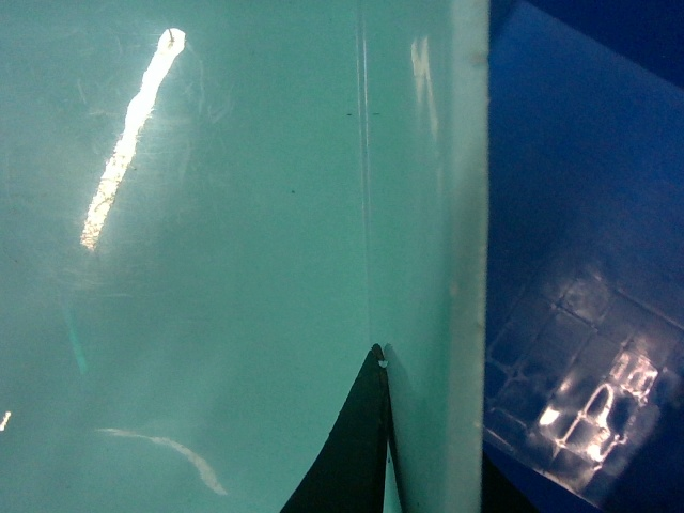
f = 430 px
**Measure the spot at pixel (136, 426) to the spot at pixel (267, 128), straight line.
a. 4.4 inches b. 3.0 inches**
a

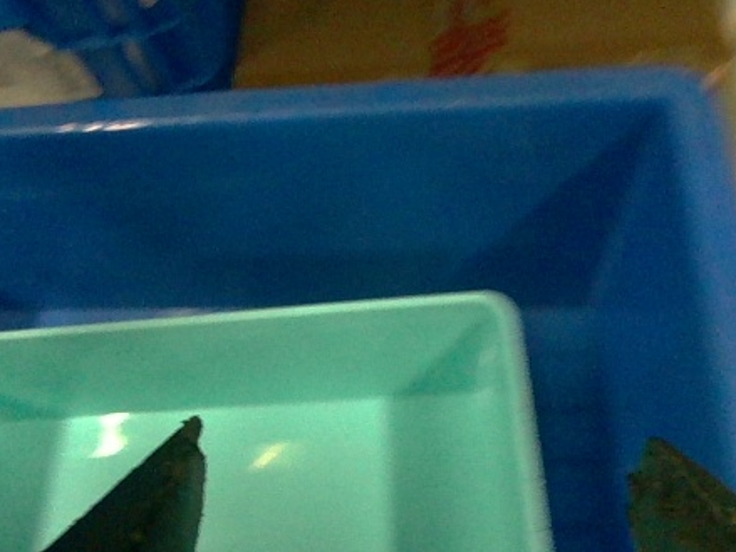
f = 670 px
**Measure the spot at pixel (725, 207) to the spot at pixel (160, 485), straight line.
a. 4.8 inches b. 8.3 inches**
b

